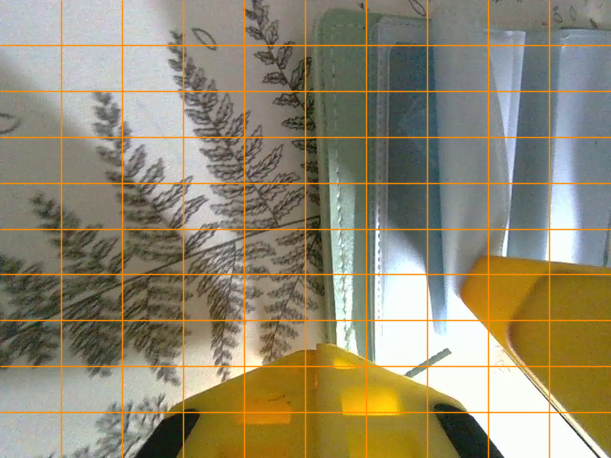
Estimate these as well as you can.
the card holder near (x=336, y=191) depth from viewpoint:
3.6 in
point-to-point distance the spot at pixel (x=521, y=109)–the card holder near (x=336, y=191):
3.0 in
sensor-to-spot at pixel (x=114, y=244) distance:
2.8 in
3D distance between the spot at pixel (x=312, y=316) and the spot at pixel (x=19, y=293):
2.5 in
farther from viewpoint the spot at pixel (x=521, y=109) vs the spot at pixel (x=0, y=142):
The spot at pixel (x=521, y=109)
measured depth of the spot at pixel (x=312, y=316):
3.9 in
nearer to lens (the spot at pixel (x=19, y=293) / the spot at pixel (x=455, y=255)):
The spot at pixel (x=19, y=293)
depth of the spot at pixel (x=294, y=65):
3.3 in
